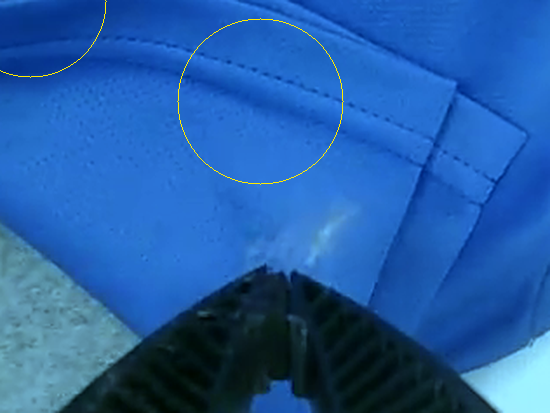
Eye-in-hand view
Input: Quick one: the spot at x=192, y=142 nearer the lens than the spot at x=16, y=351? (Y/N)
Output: Y
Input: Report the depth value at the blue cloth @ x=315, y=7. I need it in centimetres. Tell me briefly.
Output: Estimated at 15.7 cm.
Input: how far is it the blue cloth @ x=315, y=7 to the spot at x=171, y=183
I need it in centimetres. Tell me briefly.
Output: About 4.6 cm.
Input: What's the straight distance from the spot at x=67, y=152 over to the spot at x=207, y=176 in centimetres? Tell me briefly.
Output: I get 2.8 cm.
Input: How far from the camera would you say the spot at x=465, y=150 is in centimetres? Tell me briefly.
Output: It's roughly 15.4 cm from the lens.
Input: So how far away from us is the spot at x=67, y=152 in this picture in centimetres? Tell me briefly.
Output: 16.1 cm.
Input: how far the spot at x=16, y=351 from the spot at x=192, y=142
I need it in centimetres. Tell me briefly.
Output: Around 7.2 cm.
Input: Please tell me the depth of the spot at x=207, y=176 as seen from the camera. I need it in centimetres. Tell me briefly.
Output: Looks like 16.1 cm.
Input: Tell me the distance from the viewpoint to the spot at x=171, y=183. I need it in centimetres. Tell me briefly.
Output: Maybe 16.2 cm.
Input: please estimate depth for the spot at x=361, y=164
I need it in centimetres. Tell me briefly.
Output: 15.7 cm, roughly.
